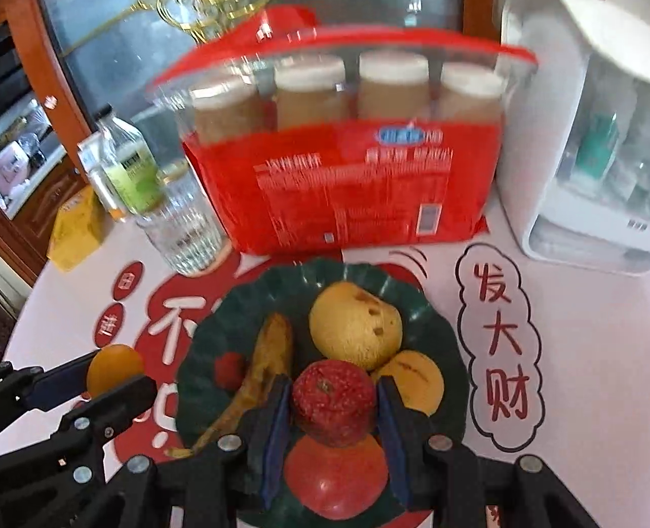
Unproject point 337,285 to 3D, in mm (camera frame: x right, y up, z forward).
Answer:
(9, -16, 234)

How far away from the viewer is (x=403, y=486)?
2.44 inches

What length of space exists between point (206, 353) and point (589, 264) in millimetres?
438

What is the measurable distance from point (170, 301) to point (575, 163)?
44.9 centimetres

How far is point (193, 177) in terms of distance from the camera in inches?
15.45

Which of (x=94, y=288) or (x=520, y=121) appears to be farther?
(x=94, y=288)

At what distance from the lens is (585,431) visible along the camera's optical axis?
6.85 inches

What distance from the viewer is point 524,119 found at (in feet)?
0.77

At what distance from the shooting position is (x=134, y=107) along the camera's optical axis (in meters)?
0.39

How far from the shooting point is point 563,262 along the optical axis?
287 mm

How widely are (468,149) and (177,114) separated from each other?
0.805ft

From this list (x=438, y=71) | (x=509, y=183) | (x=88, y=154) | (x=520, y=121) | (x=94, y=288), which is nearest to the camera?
(x=438, y=71)

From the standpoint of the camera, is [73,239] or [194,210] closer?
[194,210]

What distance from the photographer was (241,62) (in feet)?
0.65

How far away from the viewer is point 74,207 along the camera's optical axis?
440 millimetres

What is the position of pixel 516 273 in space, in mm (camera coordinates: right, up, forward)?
(207, -5, 291)

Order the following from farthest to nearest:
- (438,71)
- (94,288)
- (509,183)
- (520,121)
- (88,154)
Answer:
1. (88,154)
2. (94,288)
3. (509,183)
4. (520,121)
5. (438,71)

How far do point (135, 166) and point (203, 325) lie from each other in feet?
0.87

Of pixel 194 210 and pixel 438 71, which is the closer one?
pixel 438 71

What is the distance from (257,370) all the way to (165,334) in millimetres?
144

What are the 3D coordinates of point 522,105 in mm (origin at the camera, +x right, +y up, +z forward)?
(191, 165, 232)

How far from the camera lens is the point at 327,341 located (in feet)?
0.71

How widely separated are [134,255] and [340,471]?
1.298ft
